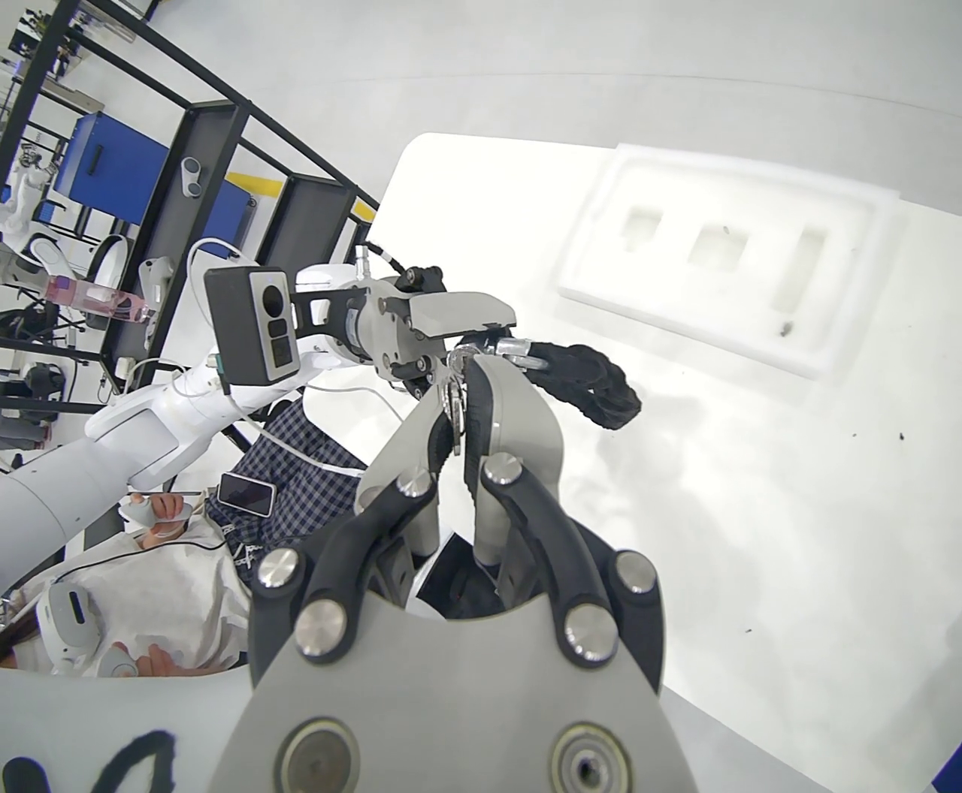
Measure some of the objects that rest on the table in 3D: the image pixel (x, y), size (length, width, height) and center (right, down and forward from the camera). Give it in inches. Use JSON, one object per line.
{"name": "white foam tray", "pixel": [770, 263], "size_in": [12.3, 8.6, 1.5], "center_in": [10.6, -6.7, 15.9]}

